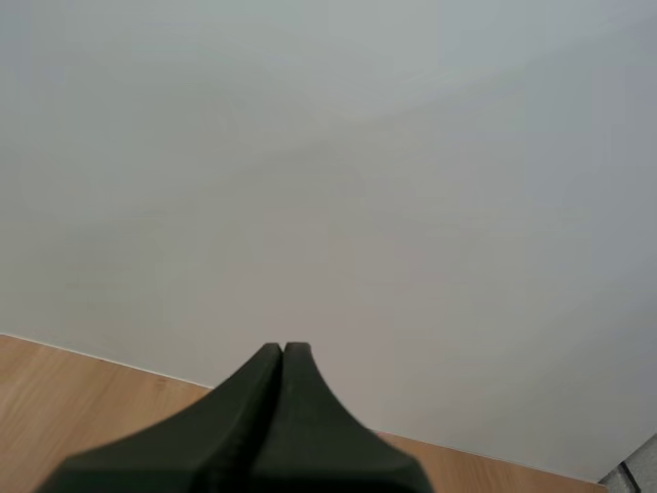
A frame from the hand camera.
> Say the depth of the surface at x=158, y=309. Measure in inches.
Roughly 15.1 in from the viewpoint.
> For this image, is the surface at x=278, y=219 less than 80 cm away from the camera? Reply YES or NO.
YES
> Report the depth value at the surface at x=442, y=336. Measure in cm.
That's 37.7 cm.
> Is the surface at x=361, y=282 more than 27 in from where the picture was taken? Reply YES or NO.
NO
